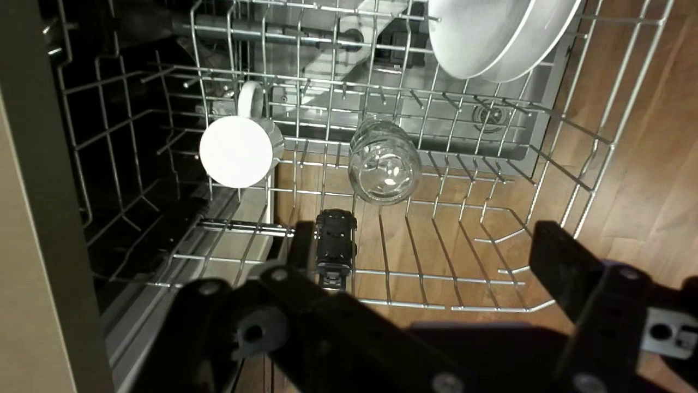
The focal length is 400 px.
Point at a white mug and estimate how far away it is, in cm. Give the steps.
Location: (241, 145)
Opposite edges: (220, 118), (275, 165)
Apparent size = √((275 - 220)² + (165 - 118)²) = 72 px
Real size ≈ 7.8 cm
Depth = focal length · real size / apparent size = 400 · 7.8 / 72 = 43.3 cm
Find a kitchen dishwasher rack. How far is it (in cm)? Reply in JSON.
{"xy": [207, 91], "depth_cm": 52.3}
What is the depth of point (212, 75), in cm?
50.2
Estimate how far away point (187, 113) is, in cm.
53.5
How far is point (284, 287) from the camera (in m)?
0.110
